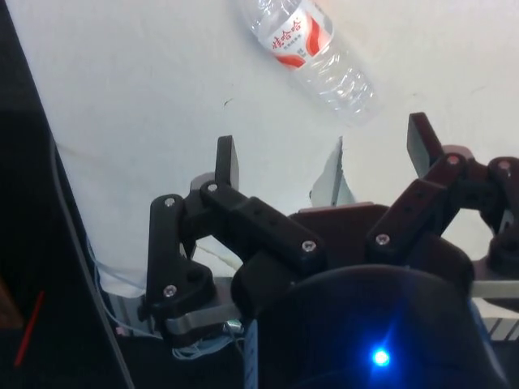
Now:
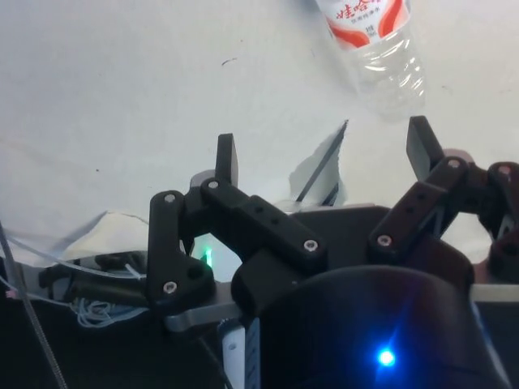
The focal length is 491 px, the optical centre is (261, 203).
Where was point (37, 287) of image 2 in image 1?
[137, 320]
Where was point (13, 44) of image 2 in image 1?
[83, 113]
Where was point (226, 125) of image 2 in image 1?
[243, 154]
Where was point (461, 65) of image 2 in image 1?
[422, 72]
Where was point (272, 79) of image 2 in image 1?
[266, 111]
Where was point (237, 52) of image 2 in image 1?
[232, 93]
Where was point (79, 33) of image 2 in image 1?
[122, 98]
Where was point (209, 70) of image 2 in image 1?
[216, 110]
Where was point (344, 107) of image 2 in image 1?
[334, 125]
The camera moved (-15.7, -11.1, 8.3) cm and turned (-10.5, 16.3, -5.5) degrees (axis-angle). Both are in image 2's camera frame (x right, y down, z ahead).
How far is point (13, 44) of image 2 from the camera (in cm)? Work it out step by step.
In image 1: (83, 113)
Lens distortion: small
With the camera's turn undone = (83, 113) rotated by (10.5, -16.3, 5.5) degrees = (-100, -38)
Disparity in x = -100 - 13 = -113 px
Pixels from centre = -100 - 261 = -361 px
Depth = (focal length × move right - pixels from centre × move ahead) / disparity = (491 × (-15.7) - (-361) × 8.3) / (-113) = (-7708.7 - (-2996.3)) / (-113) = -4712.4 / (-113) = 41.7 cm
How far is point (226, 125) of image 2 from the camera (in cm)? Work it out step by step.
In image 1: (243, 154)
Lens distortion: small
With the camera's turn undone = (243, 154) rotated by (10.5, -16.3, 5.5) degrees = (104, 46)
Disparity in x = 104 - 226 = -122 px
Pixels from centre = 104 - 261 = -157 px
Depth = (focal length × move right - pixels from centre × move ahead) / disparity = (491 × (-15.7) - (-157) × 8.3) / (-122) = (-7708.7 - (-1303.1)) / (-122) = -6405.6 / (-122) = 52.5 cm
